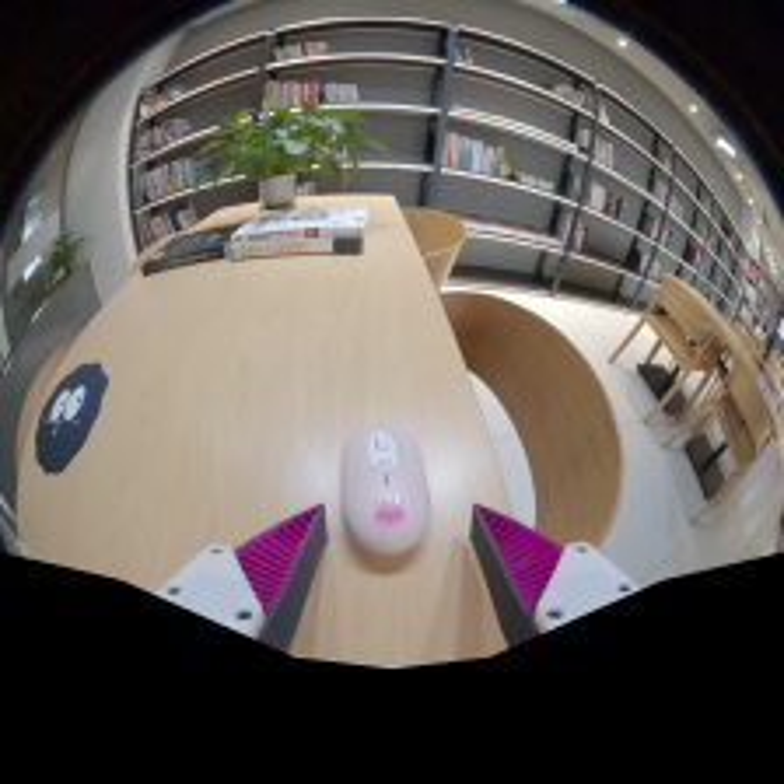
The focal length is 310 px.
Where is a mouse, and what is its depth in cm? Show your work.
Location: (386, 488)
Endpoints: (344, 490), (428, 490)
Size in pixels = 428 - 344 = 84 px
Physical size ≈ 5.5 cm
Depth = focal length · physical size / size in pixels = 310 · 5.5 / 84 = 20.3 cm
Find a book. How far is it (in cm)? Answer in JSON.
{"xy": [211, 243], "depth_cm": 51.6}
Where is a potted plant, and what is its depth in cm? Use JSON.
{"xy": [271, 148], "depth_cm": 46.3}
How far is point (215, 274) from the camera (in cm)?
46.4
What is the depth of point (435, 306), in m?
0.41
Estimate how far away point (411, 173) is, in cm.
170.3
